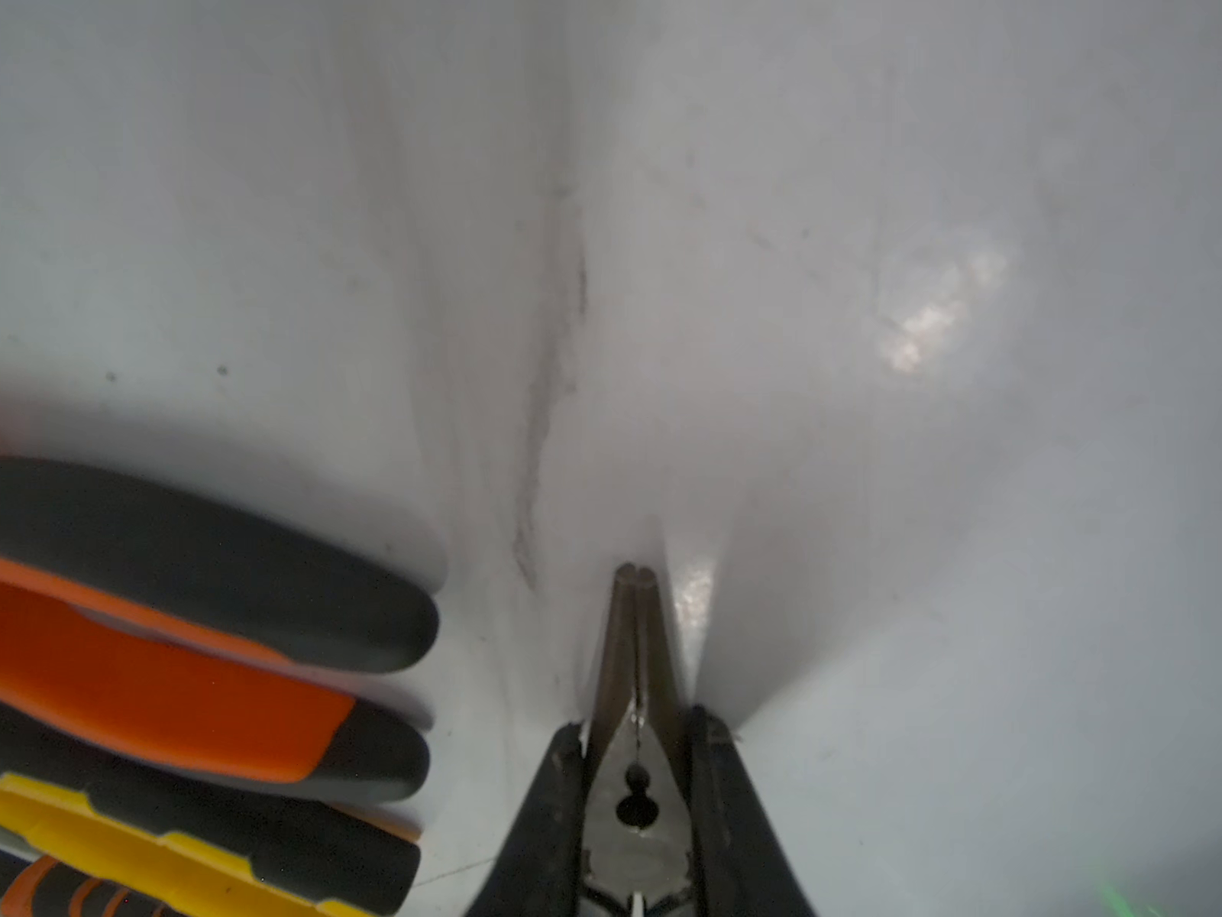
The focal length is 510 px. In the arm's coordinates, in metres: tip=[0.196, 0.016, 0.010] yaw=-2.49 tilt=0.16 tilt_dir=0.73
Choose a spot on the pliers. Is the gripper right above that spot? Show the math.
Pliers: at (627, 761)
Going straight down, the gripper lands at: (642, 752)
Error right in the picture ≈ 0.000 m
Error up in the picture ≈ 0.015 m
Picture right, in the arm's axes = (cos(yaw), sin(yaw)) = (cos(-2.49), sin(-2.49)) = (-0.795, -0.606)
Picture up, in the arm's axes = (-sin(yaw), cos(yaw)) = (0.606, -0.795)
Move = error right · picture right + error up · picture up = 0.000 · (-0.795, -0.606) + 0.015 · (0.606, -0.795) = (0.009, -0.012) m
Target = tip + move = (0.196, 0.016) + (0.009, -0.012) = (0.205, 0.004) m
Distance to move = √(0.009² + (-0.012)²) = 0.015 m
Lined up (within 0.02 m)? 0.015 < 0.02, so yes
